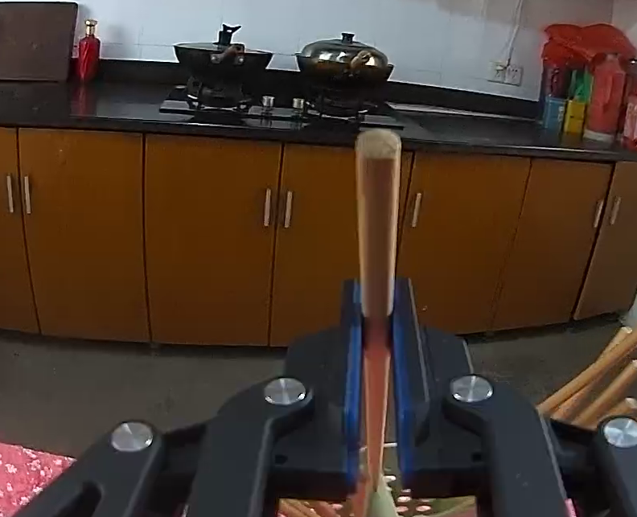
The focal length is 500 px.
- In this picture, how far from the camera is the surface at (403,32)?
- Approximately 1.73 metres
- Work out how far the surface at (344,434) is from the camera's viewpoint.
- Approximately 0.08 metres
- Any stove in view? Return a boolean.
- True
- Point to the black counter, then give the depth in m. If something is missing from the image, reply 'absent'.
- (57,108), 1.21 metres
